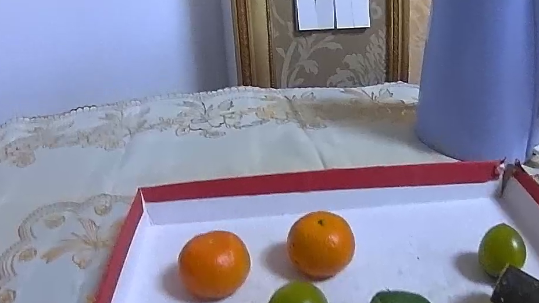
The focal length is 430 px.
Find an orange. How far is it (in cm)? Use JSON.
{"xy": [214, 262], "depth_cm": 25.4}
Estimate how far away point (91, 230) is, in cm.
34.5
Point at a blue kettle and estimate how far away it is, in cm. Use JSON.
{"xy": [486, 100], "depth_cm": 37.2}
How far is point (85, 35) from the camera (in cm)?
81.9
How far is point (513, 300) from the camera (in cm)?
20.7
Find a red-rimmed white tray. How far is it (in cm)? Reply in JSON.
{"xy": [418, 220], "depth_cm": 32.0}
